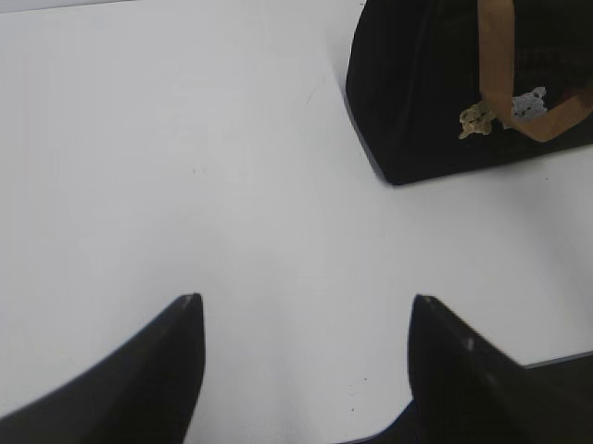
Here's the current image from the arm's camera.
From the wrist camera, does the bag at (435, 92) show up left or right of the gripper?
Horizontally, the bag at (435, 92) is offset from the gripper to the right.
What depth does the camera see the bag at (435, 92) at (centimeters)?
The bag at (435, 92) is at a depth of 33.9cm.
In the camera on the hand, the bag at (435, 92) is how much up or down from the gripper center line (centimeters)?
The end-effector-frame vertical offset from the gripper line to the bag at (435, 92) comes out to 3.5cm up.
